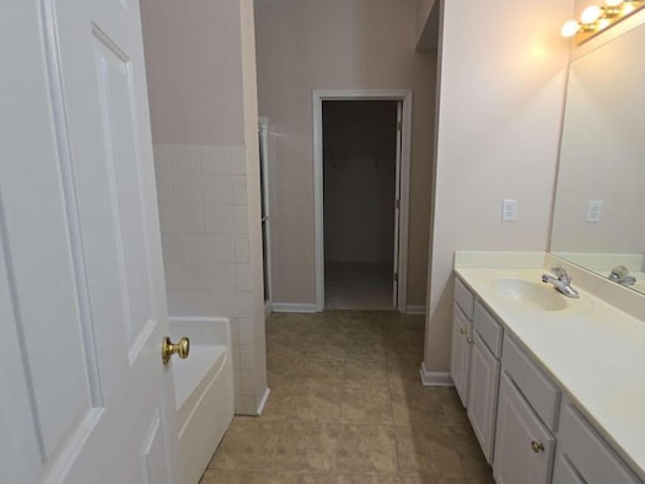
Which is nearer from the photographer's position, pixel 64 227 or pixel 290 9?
pixel 64 227

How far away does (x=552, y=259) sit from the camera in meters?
1.82

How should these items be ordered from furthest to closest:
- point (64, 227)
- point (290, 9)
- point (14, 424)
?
1. point (290, 9)
2. point (64, 227)
3. point (14, 424)

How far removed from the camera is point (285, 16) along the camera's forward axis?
2.74 m

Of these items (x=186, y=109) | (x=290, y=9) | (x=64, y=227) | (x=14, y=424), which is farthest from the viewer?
(x=290, y=9)

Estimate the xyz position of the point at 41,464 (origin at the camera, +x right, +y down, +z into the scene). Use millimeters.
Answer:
(-339, 269, 443)

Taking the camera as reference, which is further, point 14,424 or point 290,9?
point 290,9

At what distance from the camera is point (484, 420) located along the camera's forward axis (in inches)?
59.3

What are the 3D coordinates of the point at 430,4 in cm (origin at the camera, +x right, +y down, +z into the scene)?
(74, -161, 203)

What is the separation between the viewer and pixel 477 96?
1.75 metres

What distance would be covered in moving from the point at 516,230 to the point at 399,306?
1585 millimetres

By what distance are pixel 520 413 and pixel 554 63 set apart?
1.81m

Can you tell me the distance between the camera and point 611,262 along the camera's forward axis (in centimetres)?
144

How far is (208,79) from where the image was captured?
1.66 metres

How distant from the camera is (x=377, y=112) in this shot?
4382 millimetres

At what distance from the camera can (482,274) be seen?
1.82 metres

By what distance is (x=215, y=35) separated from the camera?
63.4 inches

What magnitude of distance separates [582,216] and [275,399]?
208 centimetres

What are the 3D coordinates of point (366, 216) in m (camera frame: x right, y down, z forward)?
(0.69, -0.40, 4.85)

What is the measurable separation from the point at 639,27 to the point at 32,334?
85.8 inches

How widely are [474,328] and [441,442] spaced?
0.64m

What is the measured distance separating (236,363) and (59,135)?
1.71 meters

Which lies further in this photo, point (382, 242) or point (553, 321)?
point (382, 242)
